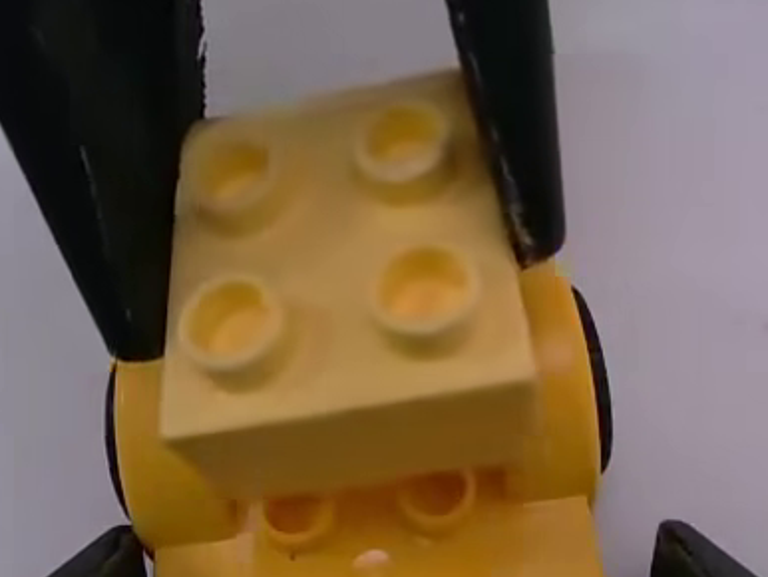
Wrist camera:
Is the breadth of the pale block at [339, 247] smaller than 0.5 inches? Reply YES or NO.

NO

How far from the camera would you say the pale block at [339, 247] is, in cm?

About 7.7 centimeters.

